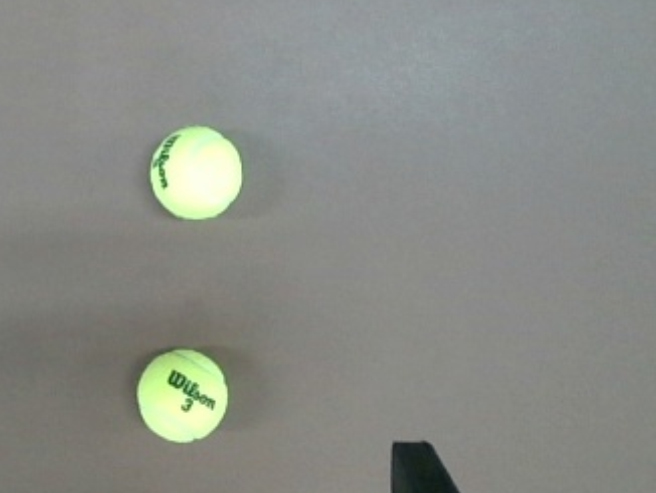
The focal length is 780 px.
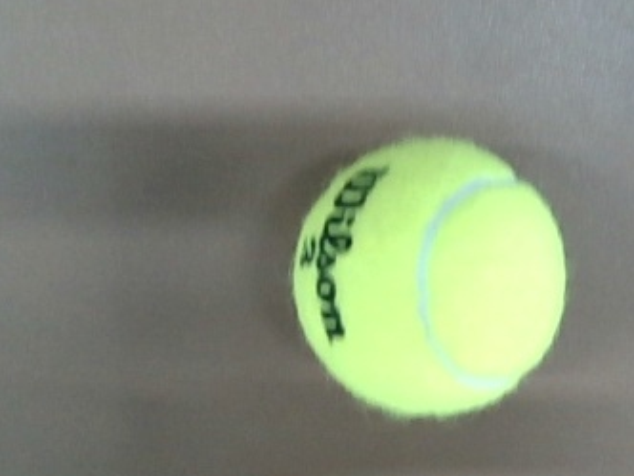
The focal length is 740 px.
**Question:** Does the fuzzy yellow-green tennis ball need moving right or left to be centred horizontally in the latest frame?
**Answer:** Left

